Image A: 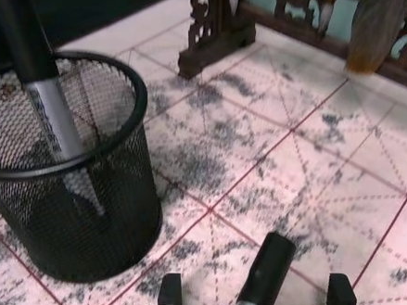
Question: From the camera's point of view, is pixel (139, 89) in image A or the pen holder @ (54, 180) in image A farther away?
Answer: pixel (139, 89) in image A

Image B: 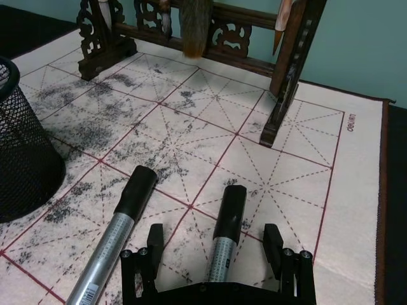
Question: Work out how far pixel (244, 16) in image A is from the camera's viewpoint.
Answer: approx. 0.316 metres

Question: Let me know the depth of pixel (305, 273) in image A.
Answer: approx. 0.204 metres

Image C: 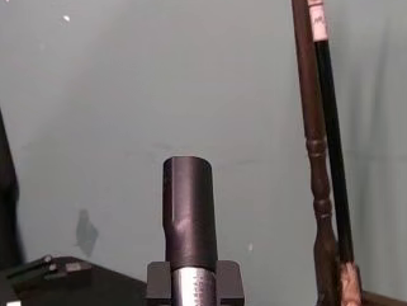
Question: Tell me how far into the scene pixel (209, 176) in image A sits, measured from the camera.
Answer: approx. 0.258 metres

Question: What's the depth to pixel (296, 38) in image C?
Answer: approx. 0.313 metres

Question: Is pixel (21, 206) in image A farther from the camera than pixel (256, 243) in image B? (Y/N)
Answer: N

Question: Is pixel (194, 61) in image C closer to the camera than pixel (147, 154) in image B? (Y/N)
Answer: N

